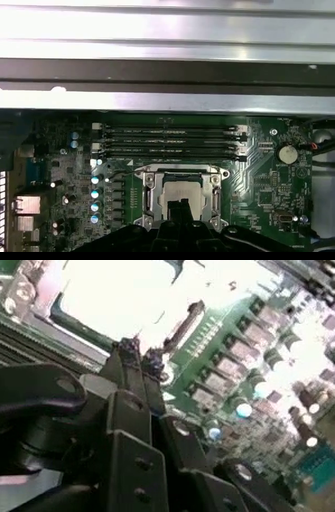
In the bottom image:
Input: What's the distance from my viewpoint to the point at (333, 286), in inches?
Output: 8 inches
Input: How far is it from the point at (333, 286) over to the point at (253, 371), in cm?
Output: 5 centimetres
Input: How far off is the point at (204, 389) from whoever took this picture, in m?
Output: 0.24 metres
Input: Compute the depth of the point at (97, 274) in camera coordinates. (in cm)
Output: 20 centimetres
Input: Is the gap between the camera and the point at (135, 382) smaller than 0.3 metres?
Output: yes
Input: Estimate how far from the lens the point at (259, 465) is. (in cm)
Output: 27 centimetres
